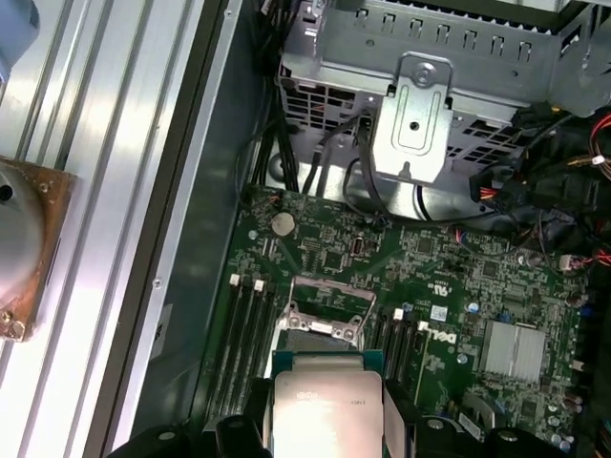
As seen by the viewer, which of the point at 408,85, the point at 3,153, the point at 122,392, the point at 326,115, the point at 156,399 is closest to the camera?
the point at 122,392

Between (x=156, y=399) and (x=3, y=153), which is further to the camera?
(x=3, y=153)

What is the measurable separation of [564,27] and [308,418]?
28.9 cm

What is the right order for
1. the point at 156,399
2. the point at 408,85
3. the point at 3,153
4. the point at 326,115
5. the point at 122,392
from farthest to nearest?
the point at 3,153
the point at 326,115
the point at 408,85
the point at 156,399
the point at 122,392

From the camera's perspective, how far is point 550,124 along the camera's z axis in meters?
0.241

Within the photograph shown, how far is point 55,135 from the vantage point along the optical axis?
0.359 m

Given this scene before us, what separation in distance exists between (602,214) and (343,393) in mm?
239

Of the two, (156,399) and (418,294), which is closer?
(156,399)

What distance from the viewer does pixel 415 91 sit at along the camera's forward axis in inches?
9.93

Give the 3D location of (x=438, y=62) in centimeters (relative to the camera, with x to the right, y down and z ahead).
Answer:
(9.0, -11.6, 25.3)

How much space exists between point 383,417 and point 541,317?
0.240 meters

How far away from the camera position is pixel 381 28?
0.844 feet

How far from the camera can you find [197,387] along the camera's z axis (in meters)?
0.314

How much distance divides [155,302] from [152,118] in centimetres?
24.8

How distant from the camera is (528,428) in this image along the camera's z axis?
0.307 meters

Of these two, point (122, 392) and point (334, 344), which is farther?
point (334, 344)

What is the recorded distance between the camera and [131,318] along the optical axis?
17.2cm

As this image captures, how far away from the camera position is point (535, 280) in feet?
1.049

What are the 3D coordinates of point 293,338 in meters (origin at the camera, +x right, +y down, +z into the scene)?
(-0.010, 0.087, 0.314)

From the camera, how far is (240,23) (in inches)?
7.80

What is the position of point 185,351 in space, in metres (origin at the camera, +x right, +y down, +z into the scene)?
(-0.085, 0.084, 0.267)

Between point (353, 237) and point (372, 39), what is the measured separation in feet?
0.498

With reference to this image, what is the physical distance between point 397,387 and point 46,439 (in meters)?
0.349
